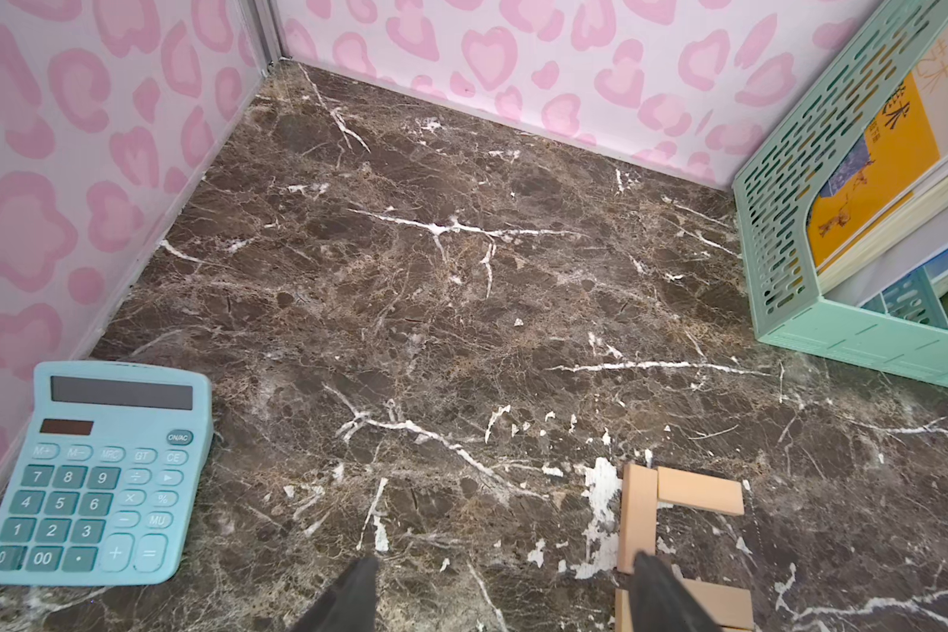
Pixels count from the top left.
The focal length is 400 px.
Q1. How far forward until the jaws are level with the block at 681,487 (centimeters)? No need to be exact.
A1. 22 centimeters from the fingertips.

Q2. Where does the block at 681,487 sit laterally compared with the fingertips (centimeters)? No need to be exact.
A2. 17 centimeters to the right.

Q3. In the left-right direction, how far is the light blue calculator at 92,522 from the fingers (centimeters)? No need to be exact.
A3. Estimate: 29 centimeters to the left.

Q4. If the gripper moves 30 centimeters in the direction it points, is it still short of the light blue calculator at 92,522, or not?
A4. no

